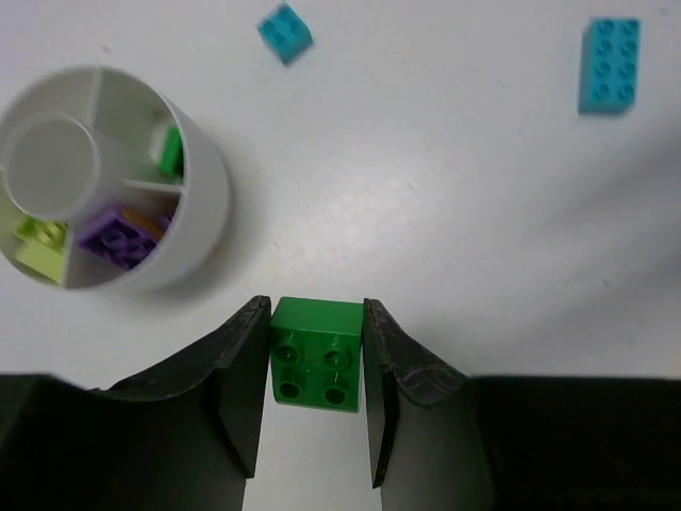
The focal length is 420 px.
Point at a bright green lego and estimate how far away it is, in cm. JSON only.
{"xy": [317, 352], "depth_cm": 13.7}
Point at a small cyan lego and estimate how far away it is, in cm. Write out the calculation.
Location: (285, 28)
Opposite edges: (269, 48), (301, 20)
Size in pixels = √((301 - 269)² + (48 - 20)²) = 43 px
Physical size ≈ 3.4 cm
Distance from the camera = focal length × physical size / size in pixels = 420 × 3.4 / 43 = 33.2 cm
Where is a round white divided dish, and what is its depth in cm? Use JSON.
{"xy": [203, 203], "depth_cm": 28.0}
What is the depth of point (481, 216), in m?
0.322
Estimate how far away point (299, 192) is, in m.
0.343
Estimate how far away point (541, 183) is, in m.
0.317
